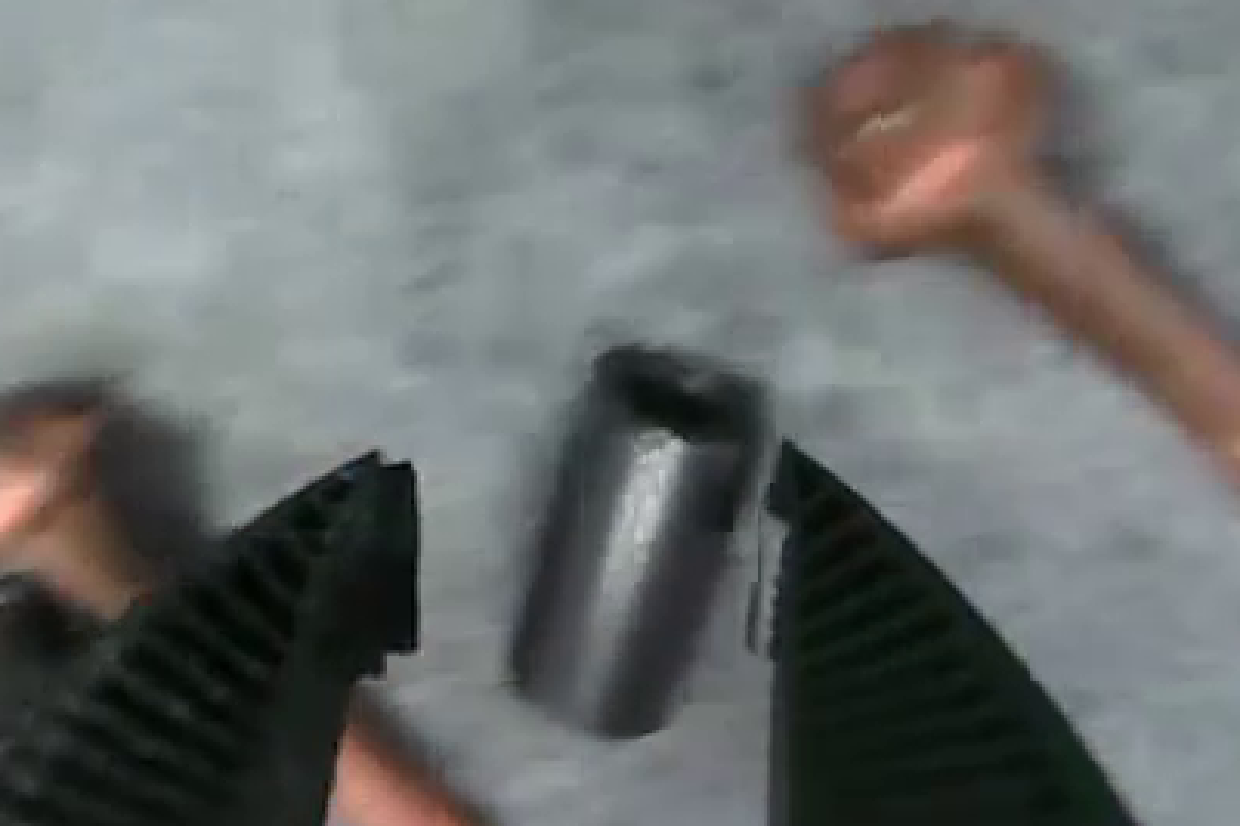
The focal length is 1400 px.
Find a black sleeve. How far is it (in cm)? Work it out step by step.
Position in the image: (635, 536)
Opposite edges: (572, 724), (706, 359)
Apparent size = sqrt((706 - 572)^2 + (724 - 359)^2) = 389 px
Physical size ≈ 3.6 cm
Depth = focal length * physical size / apparent size = 1400 * 3.6 / 389 = 13.0 cm
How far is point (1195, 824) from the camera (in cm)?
14.8
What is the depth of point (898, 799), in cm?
9.1
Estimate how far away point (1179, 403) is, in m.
0.117
